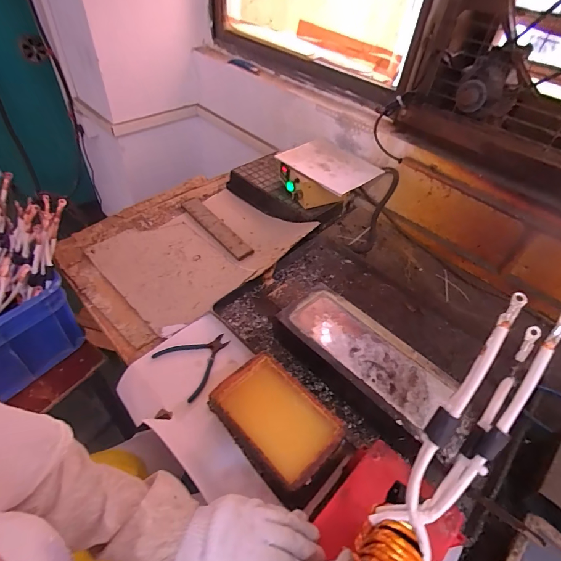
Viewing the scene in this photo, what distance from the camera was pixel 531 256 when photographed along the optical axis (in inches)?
32.88

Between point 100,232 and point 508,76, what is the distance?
110.6 cm

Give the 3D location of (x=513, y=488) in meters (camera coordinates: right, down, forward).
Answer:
(0.383, 0.342, 0.571)

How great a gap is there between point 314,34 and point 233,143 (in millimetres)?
486

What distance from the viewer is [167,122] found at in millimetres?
1495

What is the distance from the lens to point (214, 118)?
144.7 centimetres

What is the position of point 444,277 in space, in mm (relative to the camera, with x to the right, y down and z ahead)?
(433, -7, 916)

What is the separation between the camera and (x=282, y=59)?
1.197 m

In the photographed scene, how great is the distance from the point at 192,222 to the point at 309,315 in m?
0.513

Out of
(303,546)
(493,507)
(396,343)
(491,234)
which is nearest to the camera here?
(303,546)

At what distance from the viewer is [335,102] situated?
3.682 feet

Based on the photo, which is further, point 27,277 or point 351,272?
point 351,272

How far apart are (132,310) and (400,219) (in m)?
0.776

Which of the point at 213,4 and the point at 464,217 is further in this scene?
the point at 213,4

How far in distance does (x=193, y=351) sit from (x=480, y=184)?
30.63 inches

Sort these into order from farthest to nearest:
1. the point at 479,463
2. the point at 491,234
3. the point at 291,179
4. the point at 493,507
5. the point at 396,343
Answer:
the point at 291,179
the point at 491,234
the point at 396,343
the point at 493,507
the point at 479,463

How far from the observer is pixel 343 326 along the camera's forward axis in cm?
67.3

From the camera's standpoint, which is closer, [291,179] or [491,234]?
[491,234]

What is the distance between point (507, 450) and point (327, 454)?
0.330 metres

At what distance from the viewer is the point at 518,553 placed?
1.495ft

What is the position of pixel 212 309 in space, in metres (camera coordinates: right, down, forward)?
(-0.147, 0.062, 0.757)

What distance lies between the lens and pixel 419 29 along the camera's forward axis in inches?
33.21

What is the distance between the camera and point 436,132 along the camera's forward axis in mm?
883
